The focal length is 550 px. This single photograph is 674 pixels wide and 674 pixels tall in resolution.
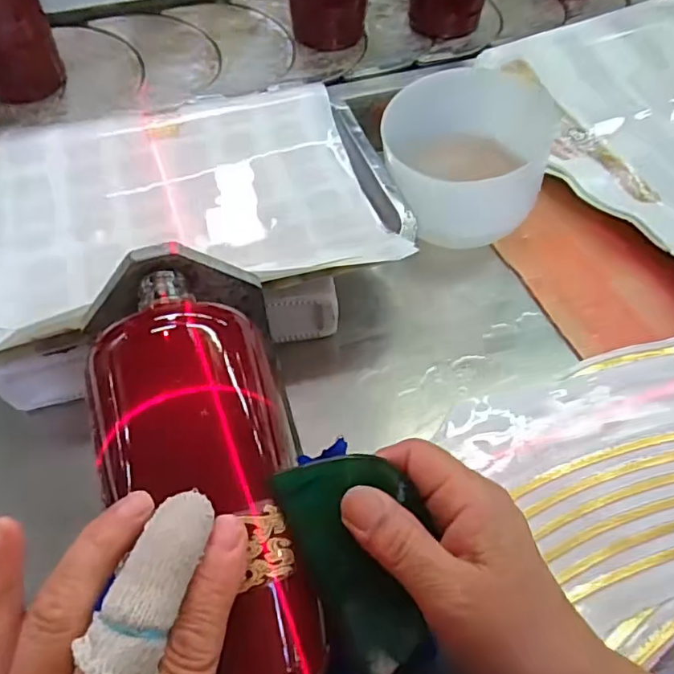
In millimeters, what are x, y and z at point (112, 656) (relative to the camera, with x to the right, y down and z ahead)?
(-66, 94, 161)

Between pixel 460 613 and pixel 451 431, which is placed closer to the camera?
pixel 460 613

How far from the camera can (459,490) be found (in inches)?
9.08

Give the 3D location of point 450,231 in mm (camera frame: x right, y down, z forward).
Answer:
(83, -77, 404)

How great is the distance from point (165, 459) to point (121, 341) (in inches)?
2.48

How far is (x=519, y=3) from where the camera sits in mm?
624

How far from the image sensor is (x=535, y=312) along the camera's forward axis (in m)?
0.413

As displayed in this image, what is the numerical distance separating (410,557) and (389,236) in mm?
220

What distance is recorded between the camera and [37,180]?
42.0cm

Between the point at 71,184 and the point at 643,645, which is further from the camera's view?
the point at 71,184

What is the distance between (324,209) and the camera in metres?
0.404

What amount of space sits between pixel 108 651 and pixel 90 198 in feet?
1.115

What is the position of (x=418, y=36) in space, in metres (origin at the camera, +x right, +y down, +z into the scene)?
(0.086, -0.318, 0.588)

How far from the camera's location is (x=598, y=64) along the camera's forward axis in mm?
551

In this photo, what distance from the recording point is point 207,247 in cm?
38.3

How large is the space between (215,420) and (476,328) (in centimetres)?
24.1

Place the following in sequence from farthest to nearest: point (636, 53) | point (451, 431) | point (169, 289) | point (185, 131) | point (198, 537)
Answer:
point (636, 53), point (185, 131), point (451, 431), point (169, 289), point (198, 537)

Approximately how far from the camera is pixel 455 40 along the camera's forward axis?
22.55 inches

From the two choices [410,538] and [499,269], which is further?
[499,269]

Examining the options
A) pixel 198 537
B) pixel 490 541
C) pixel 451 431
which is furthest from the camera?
pixel 451 431

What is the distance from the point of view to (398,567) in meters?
0.215

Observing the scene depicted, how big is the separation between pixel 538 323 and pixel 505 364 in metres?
0.049

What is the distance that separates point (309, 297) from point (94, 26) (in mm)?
438
